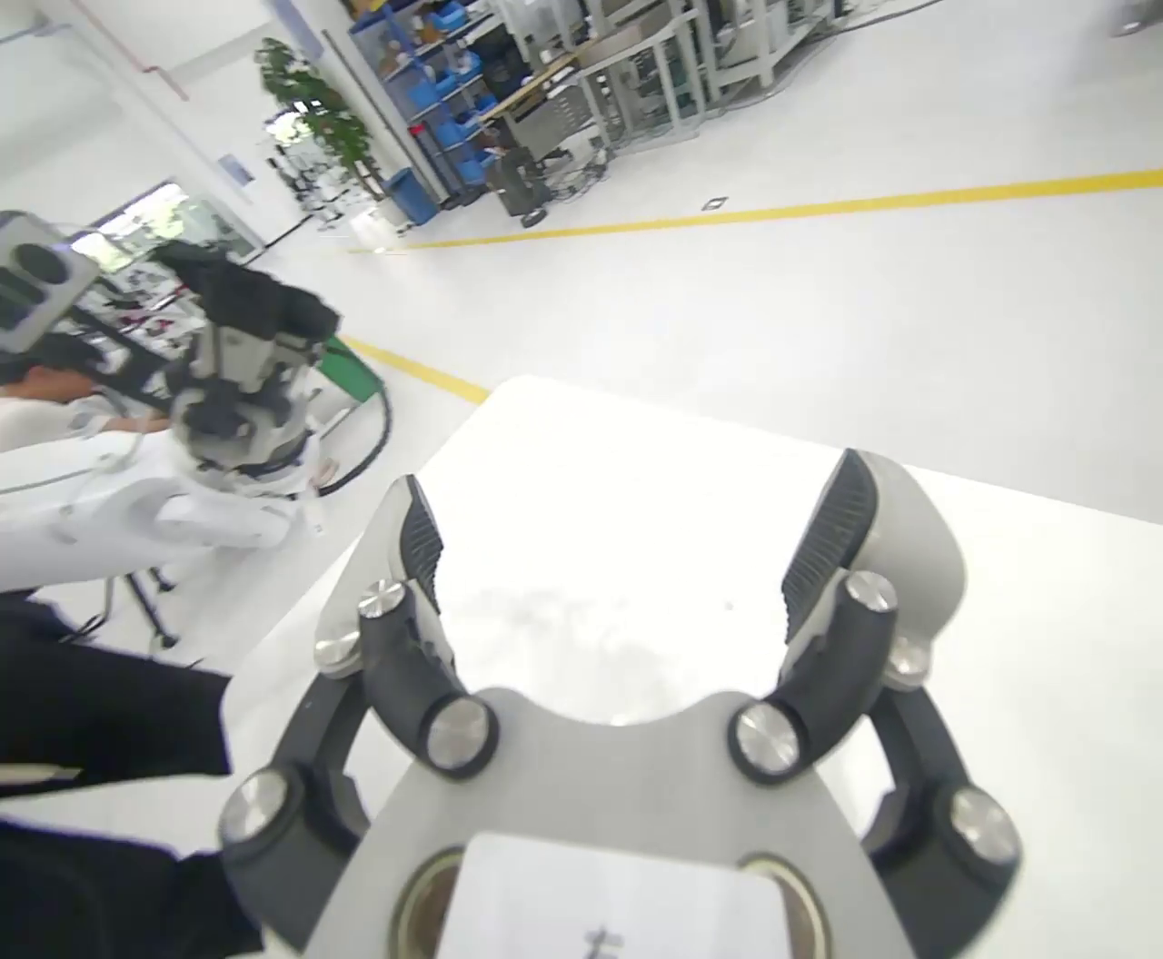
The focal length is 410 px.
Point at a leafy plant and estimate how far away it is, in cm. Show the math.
Pixel: (293, 81)
Opposite edges: (311, 130), (343, 98)
Size in pixels = √((343 − 311)² + (130 − 98)²) = 45 px
Actual size ≈ 53.9 cm
Distance = focal length × actual size ÷ size in pixels = 410 × 53.9 ÷ 45 = 491.1 cm
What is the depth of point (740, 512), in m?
0.388
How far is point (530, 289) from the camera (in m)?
2.720
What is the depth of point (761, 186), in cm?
223.0
